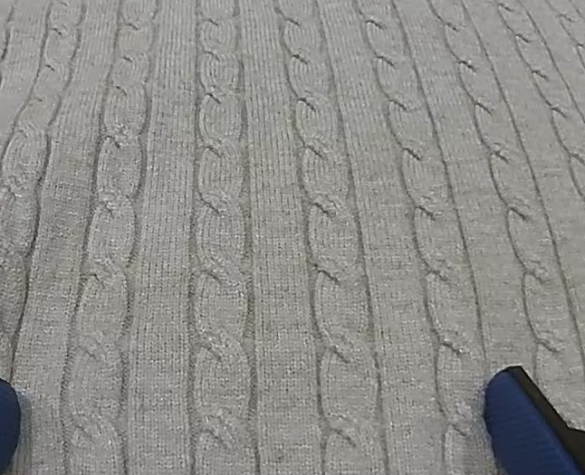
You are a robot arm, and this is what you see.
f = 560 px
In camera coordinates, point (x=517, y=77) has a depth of 0.159 m.
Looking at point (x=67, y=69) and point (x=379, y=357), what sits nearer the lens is point (x=379, y=357).
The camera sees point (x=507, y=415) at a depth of 0.095 m.
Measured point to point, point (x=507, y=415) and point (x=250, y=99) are 0.097 m apart.
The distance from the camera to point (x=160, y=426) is 0.095 m.
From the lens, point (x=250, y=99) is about 0.141 m away.
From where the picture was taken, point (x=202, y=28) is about 0.157 m away.
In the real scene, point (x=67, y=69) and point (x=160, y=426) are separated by 0.100 m, point to point.
